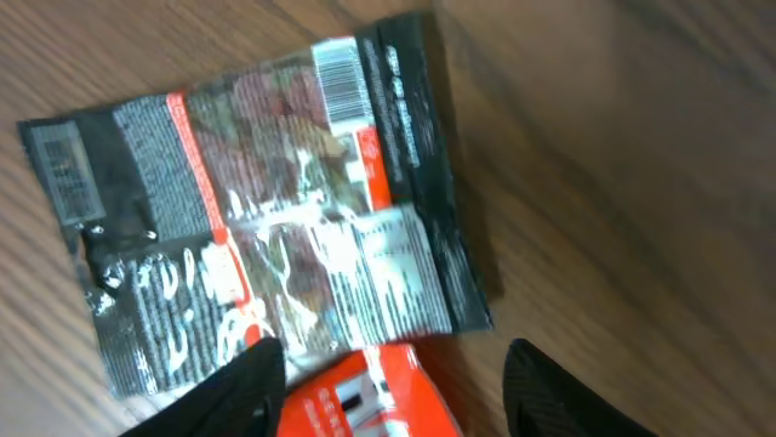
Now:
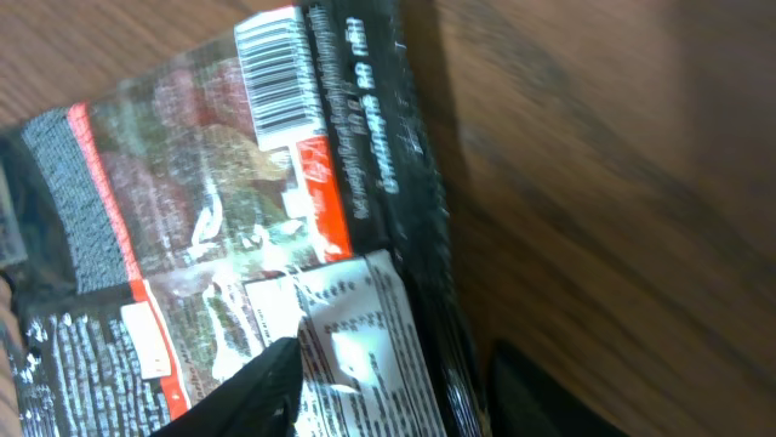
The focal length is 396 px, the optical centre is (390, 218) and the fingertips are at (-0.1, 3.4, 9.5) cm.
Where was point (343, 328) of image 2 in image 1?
[385, 254]
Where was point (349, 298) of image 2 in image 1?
[389, 234]
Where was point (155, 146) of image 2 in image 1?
[244, 129]
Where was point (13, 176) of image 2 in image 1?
[91, 148]
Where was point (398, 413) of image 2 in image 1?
[418, 308]
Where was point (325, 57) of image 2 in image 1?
[375, 73]
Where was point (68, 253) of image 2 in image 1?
[149, 210]
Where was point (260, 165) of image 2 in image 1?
[331, 146]
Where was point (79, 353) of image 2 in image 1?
[159, 289]
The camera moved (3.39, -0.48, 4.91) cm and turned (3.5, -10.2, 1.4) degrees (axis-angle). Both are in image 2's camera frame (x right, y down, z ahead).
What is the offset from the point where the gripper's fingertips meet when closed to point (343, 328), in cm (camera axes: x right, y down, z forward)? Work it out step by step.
In image 1: (385, 254)
Lens distortion: small
With the camera's turn undone = (385, 254) rotated by (-3.5, 10.2, -1.4) degrees = (458, 279)
Disparity in x = 458 − 343 = 115 px
Pixels from centre = 458 − 390 = 68 px
Depth = (focal length × move right − pixels from centre × move ahead) / disparity = (396 × 3.39 − 68 × 4.91) / 115 = (1342.44 − 333.88) / 115 = 1008.56 / 115 = 8.8 cm
Right of the camera = (x − centre x) × depth / focal length = (343 − 390) × 8.8 / 396 = -1.0 cm
Down from the camera = (y − centre y) × depth / focal length = (328 − 218) × 8.8 / 396 = 2.4 cm
Offset = (right, down, depth) − fingertips = (-1.0, 2.4, 8.8) − (-0.1, 3.4, 9.5) = (-0.9, -1.0, -0.7) cm
Between the fingers? maybe
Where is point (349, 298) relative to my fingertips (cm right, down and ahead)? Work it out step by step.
In image 1: (389, 234)
Lens distortion: small
With the camera's turn undone = (389, 234) rotated by (-3.5, 10.2, -1.4) degrees = (461, 258)
Disparity in x = 461 − 349 = 112 px
Pixels from centre = 461 − 390 = 71 px
Depth = (focal length × move right − pixels from centre × move ahead) / disparity = (396 × 3.39 − 71 × 4.91) / 112 = (1342.44 − 348.61) / 112 = 993.83 / 112 = 8.9 cm
Right of the camera = (x − centre x) × depth / focal length = (349 − 390) × 8.9 / 396 = -0.9 cm
Down from the camera = (y − centre y) × depth / focal length = (298 − 218) × 8.9 / 396 = 1.8 cm
Offset = (right, down, depth) − fingertips = (-0.9, 1.8, 8.9) − (-0.1, 3.4, 9.5) = (-0.8, -1.6, -0.6) cm
Between the fingers? maybe
